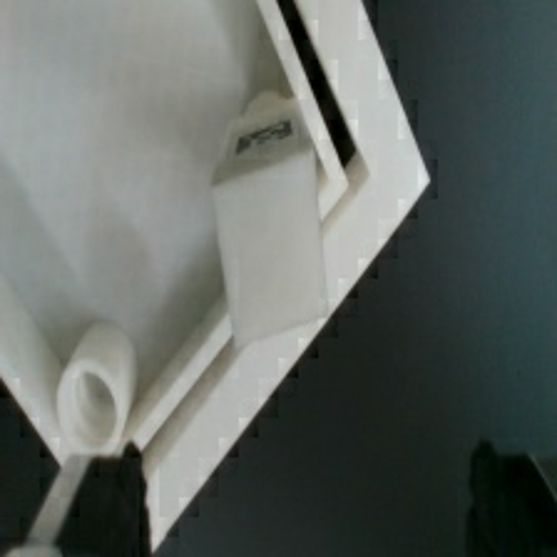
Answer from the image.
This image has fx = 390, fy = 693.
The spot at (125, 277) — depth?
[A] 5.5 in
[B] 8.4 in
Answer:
B
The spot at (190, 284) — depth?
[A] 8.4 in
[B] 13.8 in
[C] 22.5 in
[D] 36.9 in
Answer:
A
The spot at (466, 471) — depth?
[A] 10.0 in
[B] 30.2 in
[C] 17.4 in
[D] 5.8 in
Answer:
A
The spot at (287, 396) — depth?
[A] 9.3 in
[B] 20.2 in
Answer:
A
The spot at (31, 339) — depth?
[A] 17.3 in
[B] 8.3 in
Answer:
B
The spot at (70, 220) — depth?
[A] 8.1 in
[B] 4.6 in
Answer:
A
